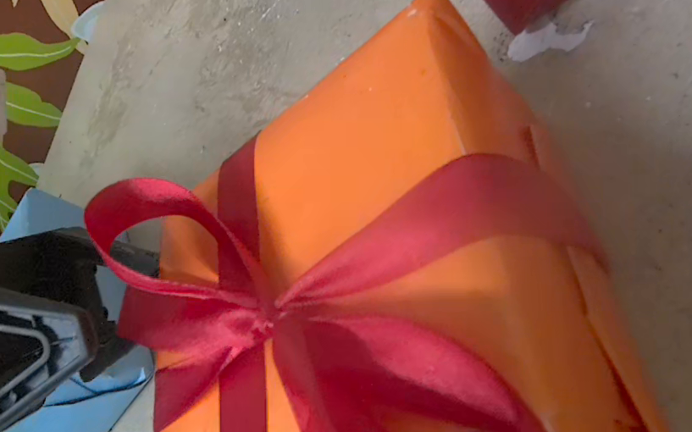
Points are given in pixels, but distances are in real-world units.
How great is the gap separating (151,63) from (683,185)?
0.423 m

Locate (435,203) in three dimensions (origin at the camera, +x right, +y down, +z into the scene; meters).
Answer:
(0.020, -0.003, 0.134)

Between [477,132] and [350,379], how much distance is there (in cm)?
6.3

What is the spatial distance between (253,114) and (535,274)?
248 mm

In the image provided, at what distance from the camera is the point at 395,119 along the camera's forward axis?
0.154 m

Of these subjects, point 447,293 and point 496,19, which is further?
point 496,19

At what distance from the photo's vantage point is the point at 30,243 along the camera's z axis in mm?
241

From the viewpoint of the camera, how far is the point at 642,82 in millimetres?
191

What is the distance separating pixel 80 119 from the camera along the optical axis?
1.882ft

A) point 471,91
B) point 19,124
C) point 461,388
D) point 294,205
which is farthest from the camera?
point 19,124

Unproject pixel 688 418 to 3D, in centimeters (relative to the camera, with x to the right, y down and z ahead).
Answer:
(8.9, 4.9, 16.0)

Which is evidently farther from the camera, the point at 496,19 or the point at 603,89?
the point at 496,19

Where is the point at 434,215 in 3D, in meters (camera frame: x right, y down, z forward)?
(0.020, 0.000, 0.133)

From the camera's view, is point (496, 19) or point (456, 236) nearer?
point (456, 236)

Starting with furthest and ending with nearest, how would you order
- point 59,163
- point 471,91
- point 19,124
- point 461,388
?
point 19,124 > point 59,163 > point 471,91 > point 461,388

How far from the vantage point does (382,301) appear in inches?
5.39

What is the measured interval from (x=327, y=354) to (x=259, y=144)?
0.081 metres

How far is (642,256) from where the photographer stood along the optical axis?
0.178 meters

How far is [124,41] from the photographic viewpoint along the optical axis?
537 millimetres

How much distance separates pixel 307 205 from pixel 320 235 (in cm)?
1.2

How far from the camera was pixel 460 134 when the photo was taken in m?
0.140

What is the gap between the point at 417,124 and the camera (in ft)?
0.486

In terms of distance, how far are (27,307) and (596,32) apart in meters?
0.208
